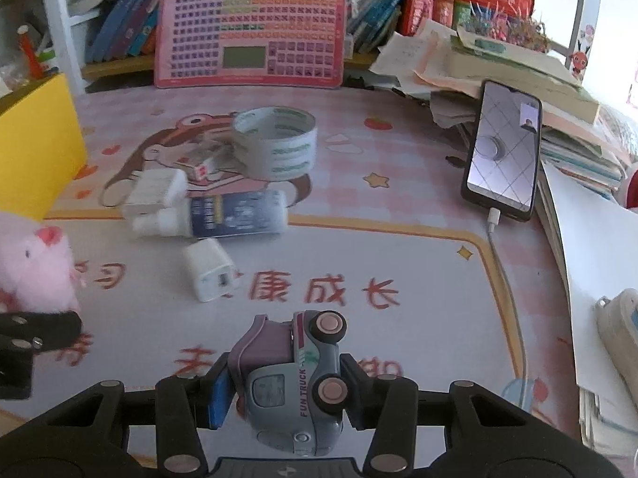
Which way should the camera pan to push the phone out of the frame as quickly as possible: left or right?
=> left
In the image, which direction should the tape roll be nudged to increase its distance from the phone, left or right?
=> left
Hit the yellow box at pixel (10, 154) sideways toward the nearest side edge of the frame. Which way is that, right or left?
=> left
